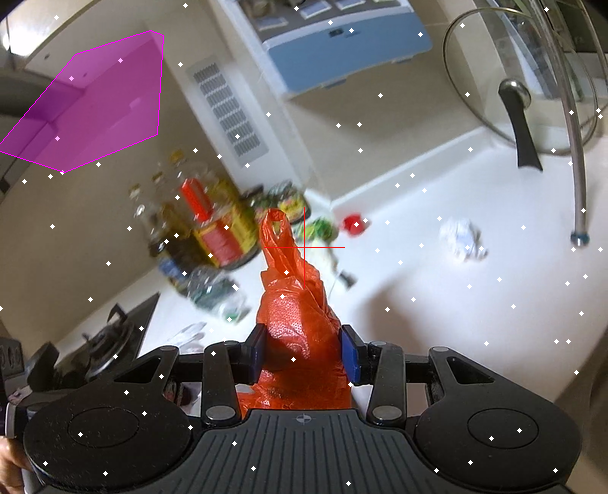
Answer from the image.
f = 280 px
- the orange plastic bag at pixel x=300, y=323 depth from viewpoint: 13.4 centimeters.
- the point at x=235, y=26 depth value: 33.6 centimeters.
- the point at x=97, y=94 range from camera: 59.2 centimeters.
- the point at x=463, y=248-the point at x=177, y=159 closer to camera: The point at x=463, y=248.
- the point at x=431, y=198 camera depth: 48.3 centimeters.
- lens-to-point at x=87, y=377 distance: 52.3 centimeters.
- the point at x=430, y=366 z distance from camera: 8.1 centimeters.
